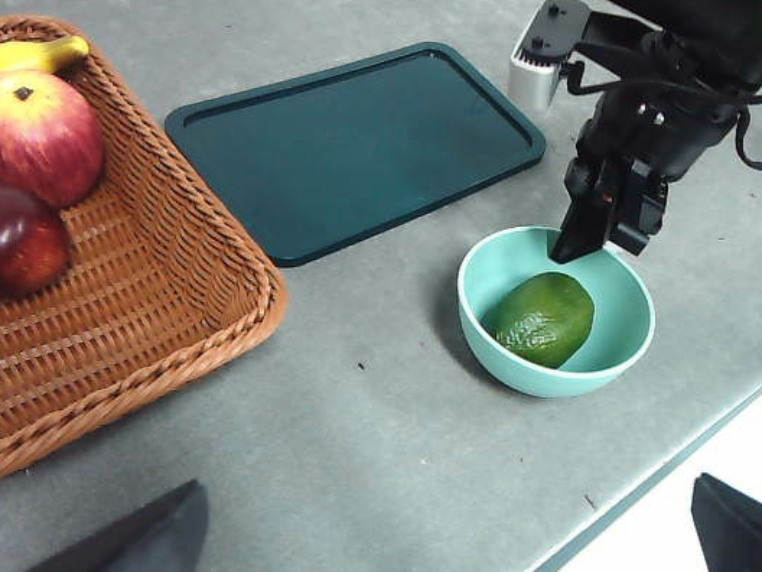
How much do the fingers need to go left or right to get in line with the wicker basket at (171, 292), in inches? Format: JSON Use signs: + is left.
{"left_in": 6.7}
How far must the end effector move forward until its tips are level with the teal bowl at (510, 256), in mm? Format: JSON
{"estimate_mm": 308}
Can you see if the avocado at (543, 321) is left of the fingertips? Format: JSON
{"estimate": false}
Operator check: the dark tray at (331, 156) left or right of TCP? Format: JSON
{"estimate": "left"}
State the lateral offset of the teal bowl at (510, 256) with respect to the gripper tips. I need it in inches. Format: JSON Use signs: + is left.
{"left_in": -1.4}
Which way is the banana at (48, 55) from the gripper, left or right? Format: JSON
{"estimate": "left"}
